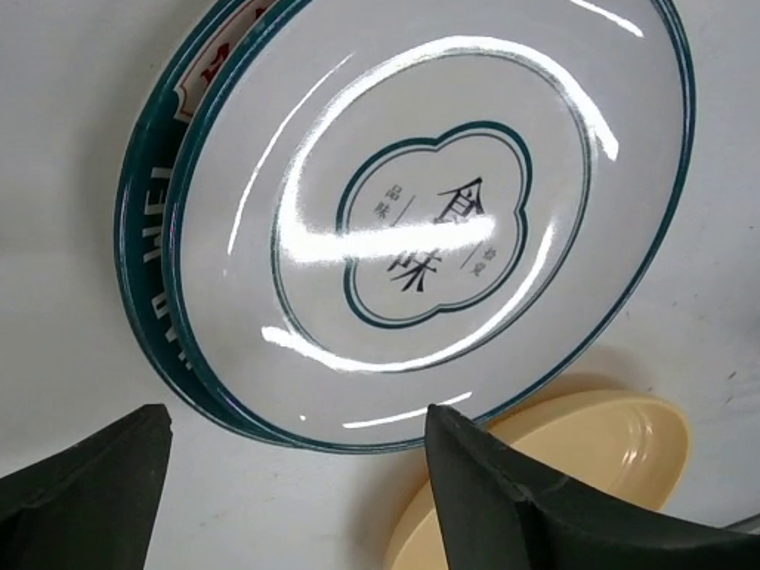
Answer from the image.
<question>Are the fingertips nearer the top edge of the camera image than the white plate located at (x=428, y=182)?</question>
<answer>no</answer>
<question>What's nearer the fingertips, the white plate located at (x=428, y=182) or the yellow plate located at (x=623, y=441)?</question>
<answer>white plate</answer>
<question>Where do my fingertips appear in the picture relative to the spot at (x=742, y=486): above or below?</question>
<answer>above</answer>
